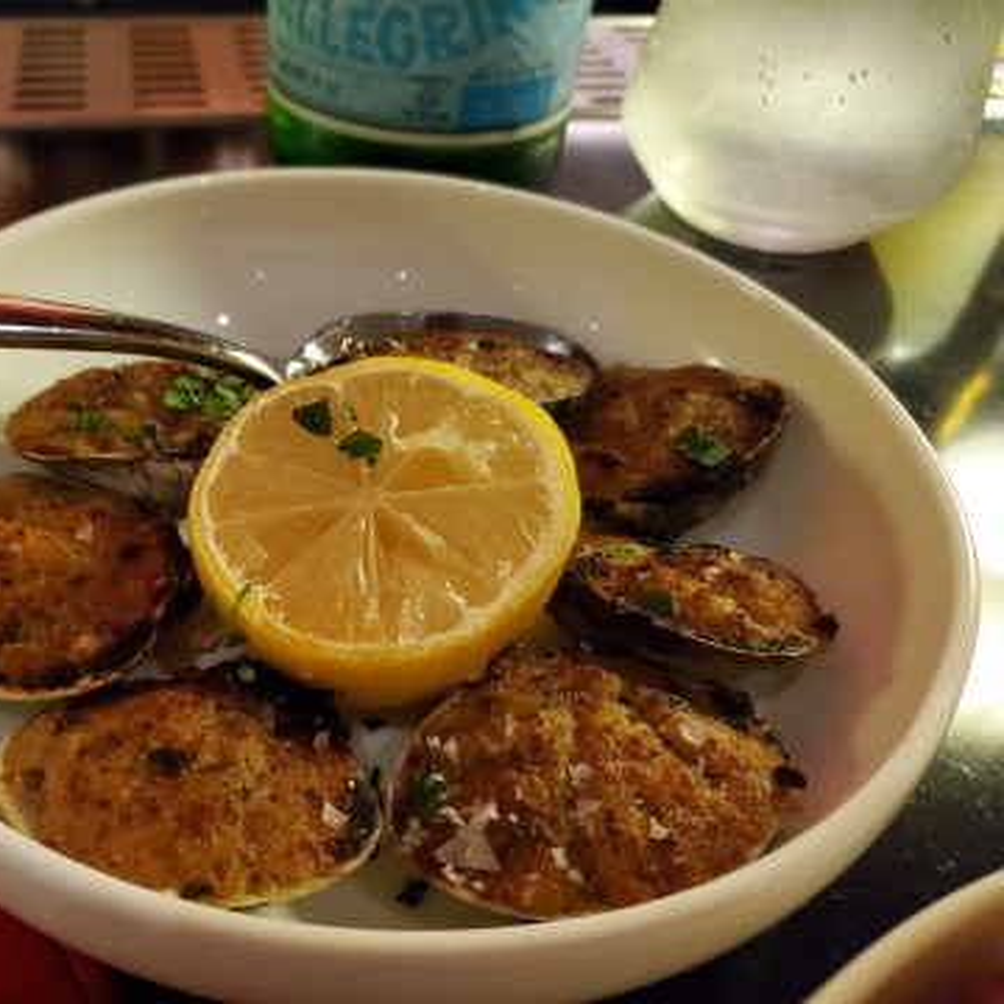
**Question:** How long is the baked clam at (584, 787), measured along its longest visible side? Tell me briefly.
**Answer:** About 5.9 centimetres.

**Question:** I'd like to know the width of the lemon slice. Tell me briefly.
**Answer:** I'd put it at 6.1 centimetres.

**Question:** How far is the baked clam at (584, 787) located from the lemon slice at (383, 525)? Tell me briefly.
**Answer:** Close to 5.4 centimetres.

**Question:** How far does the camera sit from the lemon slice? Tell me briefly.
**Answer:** Roughly 29.4 centimetres from the viewpoint.

